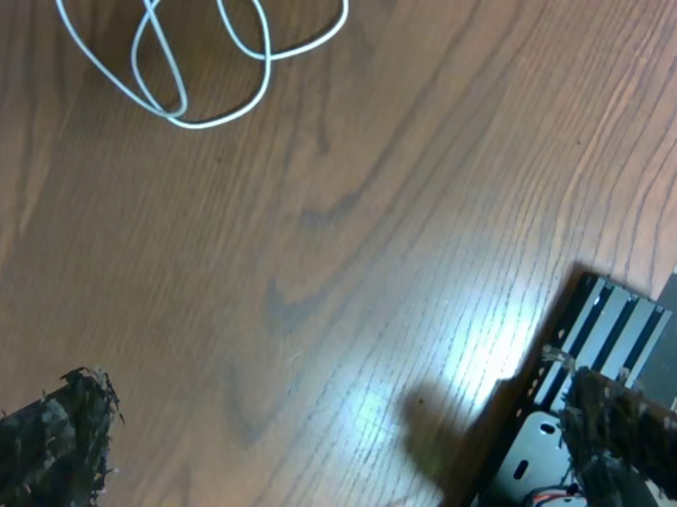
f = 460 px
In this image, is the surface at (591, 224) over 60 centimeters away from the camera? no
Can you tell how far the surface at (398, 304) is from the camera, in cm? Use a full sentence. The surface at (398, 304) appears at a camera distance of 33.9 centimeters.
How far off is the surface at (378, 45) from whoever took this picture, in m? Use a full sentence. The surface at (378, 45) has a depth from the camera of 0.319 meters.
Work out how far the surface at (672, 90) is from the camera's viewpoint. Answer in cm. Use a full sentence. From the viewpoint of this photo, the surface at (672, 90) is 32.5 centimeters away.
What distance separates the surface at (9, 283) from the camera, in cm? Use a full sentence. Looking through the camera, the surface at (9, 283) is about 33.3 centimeters away.
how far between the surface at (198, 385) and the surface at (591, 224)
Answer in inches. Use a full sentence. A string stretched from the surface at (198, 385) to the surface at (591, 224) would measure 12.4 inches.
